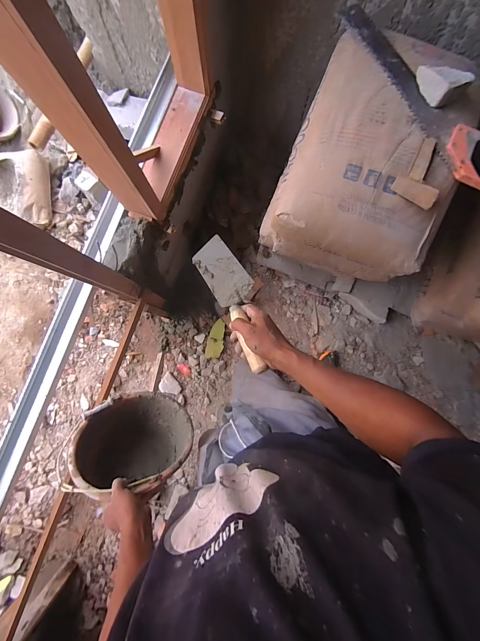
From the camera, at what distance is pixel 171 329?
140.9 centimetres

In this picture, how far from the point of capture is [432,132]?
2.020ft

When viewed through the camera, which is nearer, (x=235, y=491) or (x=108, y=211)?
(x=235, y=491)

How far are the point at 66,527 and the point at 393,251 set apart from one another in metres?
1.68

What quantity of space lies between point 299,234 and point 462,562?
633mm

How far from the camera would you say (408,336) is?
1.42m

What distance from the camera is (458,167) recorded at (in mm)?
605

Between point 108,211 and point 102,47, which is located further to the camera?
point 102,47

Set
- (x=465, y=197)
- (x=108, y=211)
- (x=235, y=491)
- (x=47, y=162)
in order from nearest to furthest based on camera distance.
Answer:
(x=235, y=491) < (x=108, y=211) < (x=465, y=197) < (x=47, y=162)

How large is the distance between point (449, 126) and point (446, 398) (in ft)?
4.09

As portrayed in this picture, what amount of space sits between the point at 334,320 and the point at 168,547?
4.077ft

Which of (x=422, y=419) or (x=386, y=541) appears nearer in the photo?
(x=386, y=541)

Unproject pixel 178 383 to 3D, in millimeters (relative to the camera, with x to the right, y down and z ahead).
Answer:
(-291, 286, 1385)

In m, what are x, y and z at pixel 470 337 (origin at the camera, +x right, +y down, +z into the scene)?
(1.107, 0.075, 1.432)

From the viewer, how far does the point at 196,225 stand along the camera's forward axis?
1.32m

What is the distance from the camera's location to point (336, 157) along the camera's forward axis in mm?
644

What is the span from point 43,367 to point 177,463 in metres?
0.52

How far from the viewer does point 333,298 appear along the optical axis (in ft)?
4.56

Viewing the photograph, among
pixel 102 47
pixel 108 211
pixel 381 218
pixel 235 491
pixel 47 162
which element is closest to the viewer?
pixel 235 491

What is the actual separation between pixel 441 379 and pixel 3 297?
7.210ft

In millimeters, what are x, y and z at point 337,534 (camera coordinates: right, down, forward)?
(69, 151, 219)

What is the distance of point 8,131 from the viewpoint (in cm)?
151.8

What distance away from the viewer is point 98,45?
1.13 meters
